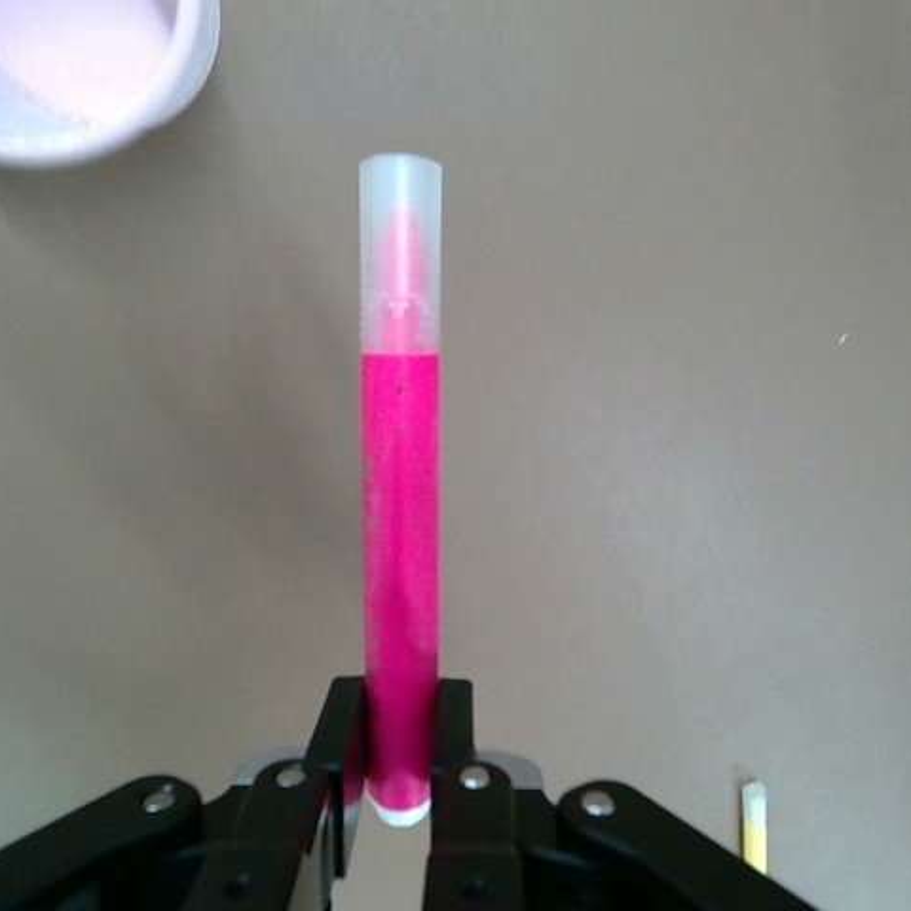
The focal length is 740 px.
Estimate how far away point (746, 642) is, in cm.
45.1
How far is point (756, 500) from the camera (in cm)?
40.3
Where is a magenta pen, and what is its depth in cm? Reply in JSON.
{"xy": [401, 185], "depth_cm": 12.4}
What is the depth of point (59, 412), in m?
0.305
